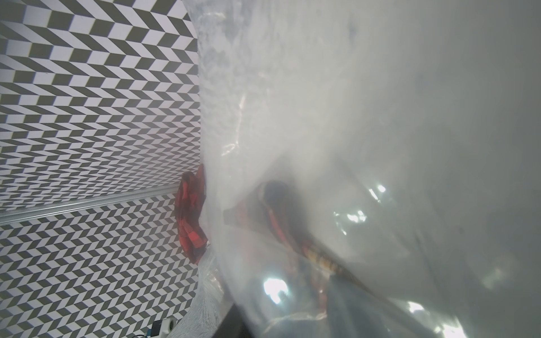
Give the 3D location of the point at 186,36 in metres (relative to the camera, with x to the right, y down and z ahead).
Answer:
(-0.134, -0.194, 0.291)

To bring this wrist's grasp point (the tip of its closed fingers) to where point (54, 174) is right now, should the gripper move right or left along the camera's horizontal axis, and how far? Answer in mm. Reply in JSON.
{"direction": "left", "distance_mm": 571}

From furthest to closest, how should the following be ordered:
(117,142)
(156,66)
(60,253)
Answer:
(60,253) > (117,142) > (156,66)

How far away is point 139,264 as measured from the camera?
746mm

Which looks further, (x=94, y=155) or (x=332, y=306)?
(x=94, y=155)

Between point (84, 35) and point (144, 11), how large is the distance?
0.282 feet

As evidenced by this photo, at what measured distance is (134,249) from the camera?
74.5cm

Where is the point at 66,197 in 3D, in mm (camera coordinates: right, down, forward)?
(-714, 80, 649)

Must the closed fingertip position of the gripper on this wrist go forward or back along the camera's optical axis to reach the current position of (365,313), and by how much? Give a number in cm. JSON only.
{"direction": "back", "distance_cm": 3.0}

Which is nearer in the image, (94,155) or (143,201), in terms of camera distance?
(94,155)

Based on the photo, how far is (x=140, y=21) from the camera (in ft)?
0.82

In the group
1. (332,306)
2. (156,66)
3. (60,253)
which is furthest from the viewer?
(60,253)

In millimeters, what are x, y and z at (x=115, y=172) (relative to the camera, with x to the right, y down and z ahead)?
(-518, 3, 618)

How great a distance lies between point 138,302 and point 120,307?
54 mm

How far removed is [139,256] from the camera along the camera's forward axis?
2.461 ft

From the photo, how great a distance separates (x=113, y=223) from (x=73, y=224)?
10.7 centimetres

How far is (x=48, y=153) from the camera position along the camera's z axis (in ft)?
1.35

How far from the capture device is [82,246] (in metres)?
0.66

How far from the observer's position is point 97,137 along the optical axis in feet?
1.40

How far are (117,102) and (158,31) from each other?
0.572ft

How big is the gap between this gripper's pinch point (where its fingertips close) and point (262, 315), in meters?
0.04

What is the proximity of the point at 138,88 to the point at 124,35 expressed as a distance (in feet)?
0.34

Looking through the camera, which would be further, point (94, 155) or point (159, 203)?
point (159, 203)

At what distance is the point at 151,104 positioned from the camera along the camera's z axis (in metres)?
0.39

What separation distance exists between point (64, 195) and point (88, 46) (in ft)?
2.04

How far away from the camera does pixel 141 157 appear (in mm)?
575

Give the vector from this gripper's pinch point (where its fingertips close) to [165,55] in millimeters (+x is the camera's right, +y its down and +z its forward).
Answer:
(-176, -226, 210)
